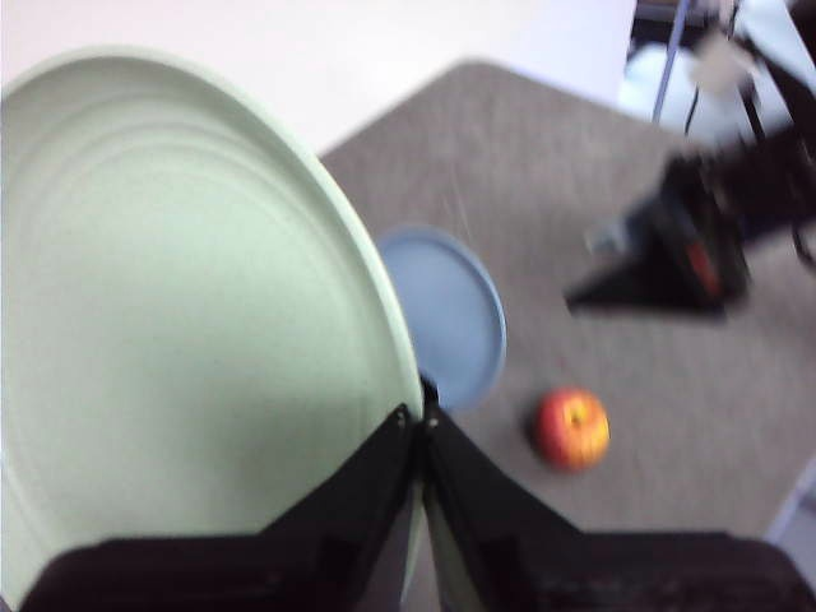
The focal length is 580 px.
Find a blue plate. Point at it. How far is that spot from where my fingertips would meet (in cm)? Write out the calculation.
Where the fingertips would meet: pixel (417, 423), depth ≈ 13.3 cm
Blue plate: pixel (446, 290), depth ≈ 60.3 cm
Forward = object depth − fingertip depth = 60.3 − 13.3 = 47.0 cm
Right of the fingertips ≈ 3.1 cm
Down from the fingertips ≈ -4.4 cm
Distance = √(forward² + right² + down²) = √(47.0² + 3.1² + (-4.4)²) = 47.3 cm
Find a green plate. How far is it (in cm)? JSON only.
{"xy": [208, 344], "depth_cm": 17.0}
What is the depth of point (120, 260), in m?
0.173
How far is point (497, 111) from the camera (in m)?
1.006
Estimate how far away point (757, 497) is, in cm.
56.0
